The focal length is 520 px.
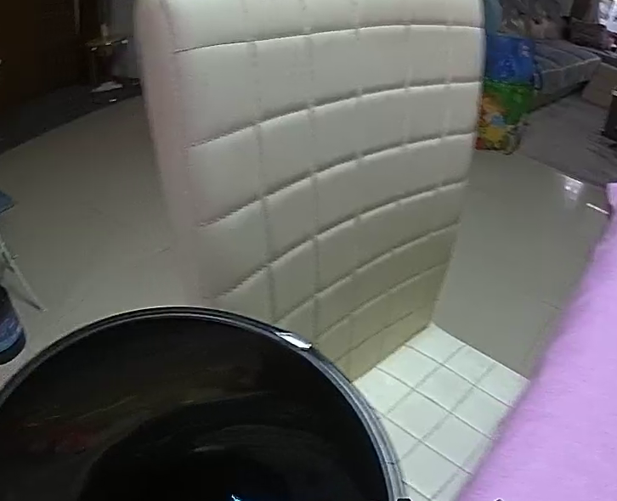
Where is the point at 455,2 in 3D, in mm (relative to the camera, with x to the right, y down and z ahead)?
(141, -274, 500)

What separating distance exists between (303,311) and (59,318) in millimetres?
1225

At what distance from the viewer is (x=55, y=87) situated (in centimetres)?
349.4

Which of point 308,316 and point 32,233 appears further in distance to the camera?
point 32,233

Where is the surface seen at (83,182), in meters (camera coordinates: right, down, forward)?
(-1.028, -0.355, 2.243)

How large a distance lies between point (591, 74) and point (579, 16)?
140.4 centimetres

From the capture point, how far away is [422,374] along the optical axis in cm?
67.8

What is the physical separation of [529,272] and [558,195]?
740 mm

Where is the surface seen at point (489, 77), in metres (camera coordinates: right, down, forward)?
(0.840, -0.891, 2.375)

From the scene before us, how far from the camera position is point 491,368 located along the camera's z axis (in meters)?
0.692

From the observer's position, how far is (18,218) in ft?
6.584

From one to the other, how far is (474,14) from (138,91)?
10.732ft

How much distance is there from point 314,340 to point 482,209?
1660mm

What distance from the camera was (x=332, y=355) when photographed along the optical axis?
23.49 inches

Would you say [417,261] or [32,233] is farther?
[32,233]

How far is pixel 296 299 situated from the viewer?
0.498 m

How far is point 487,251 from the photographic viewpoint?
1781 mm

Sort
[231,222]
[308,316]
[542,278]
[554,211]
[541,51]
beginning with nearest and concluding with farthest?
[231,222] → [308,316] → [542,278] → [554,211] → [541,51]

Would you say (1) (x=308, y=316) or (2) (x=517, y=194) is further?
(2) (x=517, y=194)

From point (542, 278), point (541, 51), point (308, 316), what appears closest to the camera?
point (308, 316)

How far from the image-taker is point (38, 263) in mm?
1715

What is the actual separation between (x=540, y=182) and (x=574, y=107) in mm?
1756

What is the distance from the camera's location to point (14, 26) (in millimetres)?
3040
